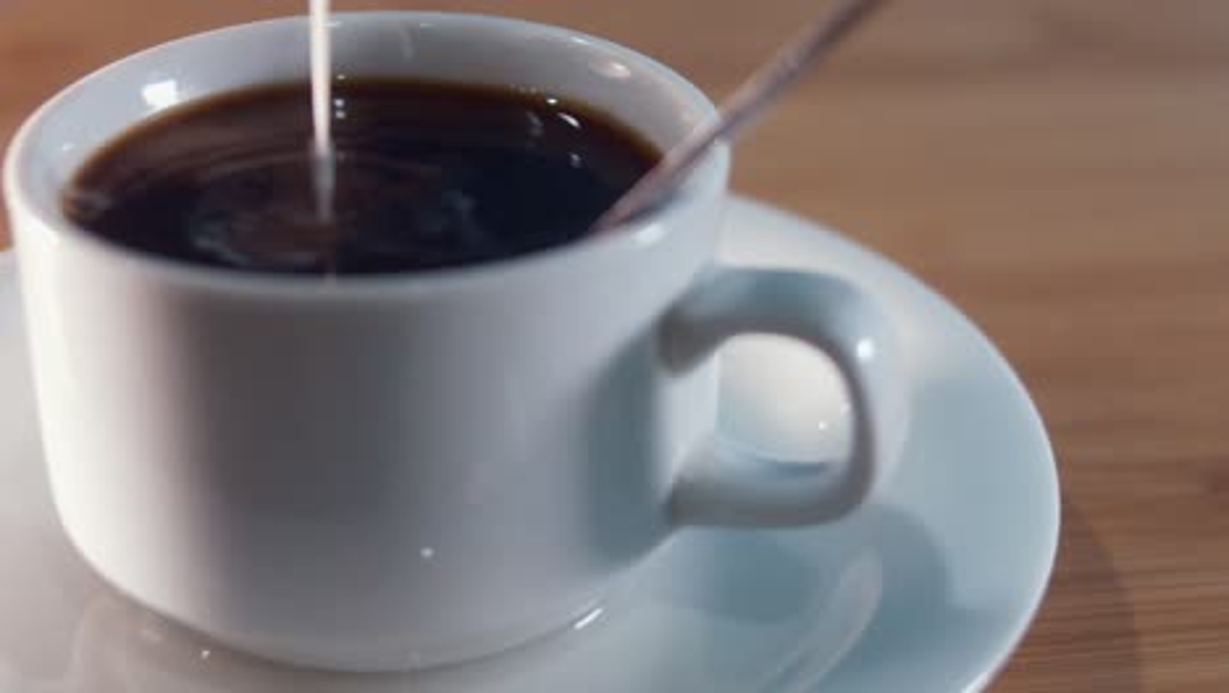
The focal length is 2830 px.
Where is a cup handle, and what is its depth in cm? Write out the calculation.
Pixel: (828, 334)
Endpoints: (781, 526), (794, 271)
Size in the image = sqrt((794 - 781)**2 + (526 - 271)**2) = 255 px
Physical size ~ 3.0 cm
Depth = focal length * physical size / size in the image = 2830 * 3.0 / 255 = 33.3 cm
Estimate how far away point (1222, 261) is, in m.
0.469
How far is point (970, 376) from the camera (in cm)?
39.2
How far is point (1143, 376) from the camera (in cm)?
43.1
